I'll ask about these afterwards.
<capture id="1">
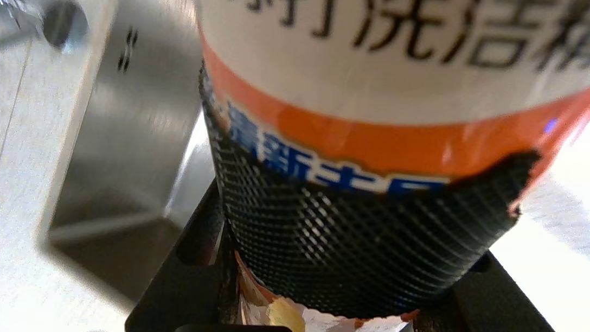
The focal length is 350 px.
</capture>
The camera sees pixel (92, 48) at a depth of 0.39 m.
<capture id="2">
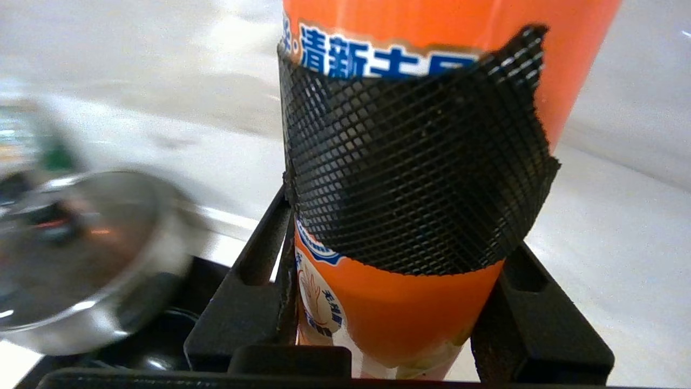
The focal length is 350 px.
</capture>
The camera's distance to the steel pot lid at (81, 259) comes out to 0.45 m.
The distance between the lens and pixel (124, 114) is 0.50 m.
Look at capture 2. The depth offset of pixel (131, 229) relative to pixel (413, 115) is 0.42 m.
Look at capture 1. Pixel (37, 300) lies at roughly 0.40 m from the camera.
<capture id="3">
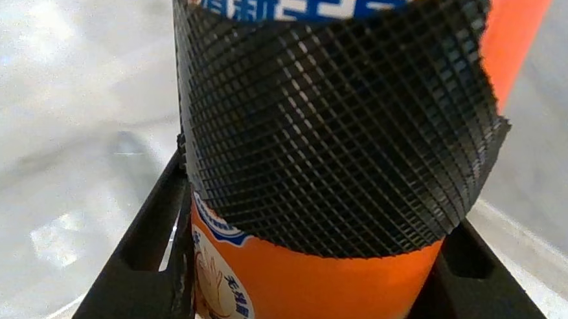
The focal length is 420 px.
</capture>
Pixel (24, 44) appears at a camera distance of 0.37 m.
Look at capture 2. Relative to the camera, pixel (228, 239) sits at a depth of 0.60 m.
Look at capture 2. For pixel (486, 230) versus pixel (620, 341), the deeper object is pixel (620, 341).
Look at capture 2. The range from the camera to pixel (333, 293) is 0.10 m.
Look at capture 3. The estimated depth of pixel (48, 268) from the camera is 0.45 m.
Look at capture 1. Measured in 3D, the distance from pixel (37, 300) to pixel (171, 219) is 0.24 m.
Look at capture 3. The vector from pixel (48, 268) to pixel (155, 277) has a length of 0.45 m.
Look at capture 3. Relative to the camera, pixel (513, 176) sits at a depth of 0.55 m.
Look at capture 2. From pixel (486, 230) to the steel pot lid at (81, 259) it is 0.53 m.
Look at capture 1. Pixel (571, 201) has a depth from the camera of 0.26 m.
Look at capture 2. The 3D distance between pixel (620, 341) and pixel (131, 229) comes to 0.66 m.
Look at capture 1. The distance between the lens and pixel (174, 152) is 0.58 m.
